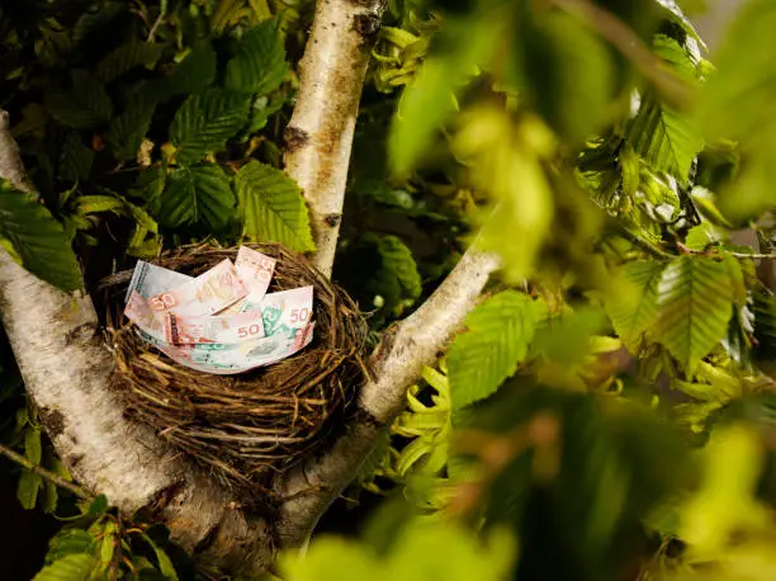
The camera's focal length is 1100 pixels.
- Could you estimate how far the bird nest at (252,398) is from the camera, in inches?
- 35.9 in
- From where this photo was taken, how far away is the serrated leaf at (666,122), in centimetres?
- 72.2 cm
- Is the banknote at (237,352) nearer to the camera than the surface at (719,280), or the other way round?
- The surface at (719,280)
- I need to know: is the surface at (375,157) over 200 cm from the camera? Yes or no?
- No
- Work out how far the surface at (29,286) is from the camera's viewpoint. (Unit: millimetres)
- 832 mm
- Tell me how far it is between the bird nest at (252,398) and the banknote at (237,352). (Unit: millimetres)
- 57 mm
